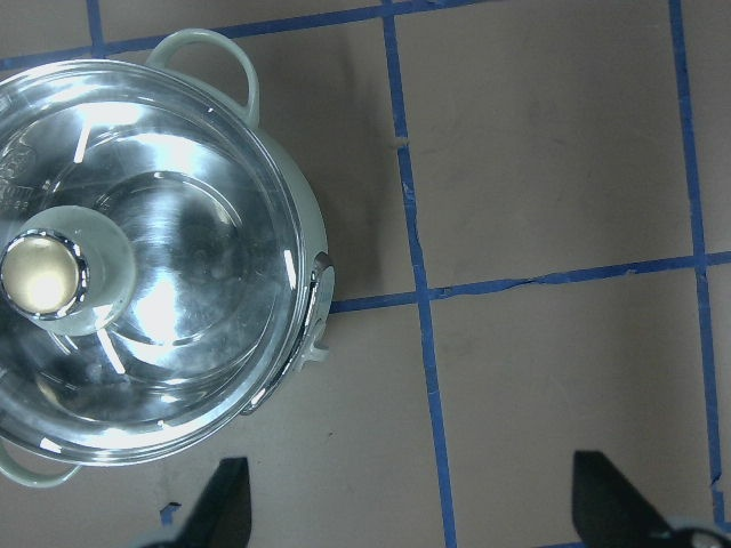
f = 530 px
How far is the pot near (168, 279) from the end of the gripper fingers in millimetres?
248
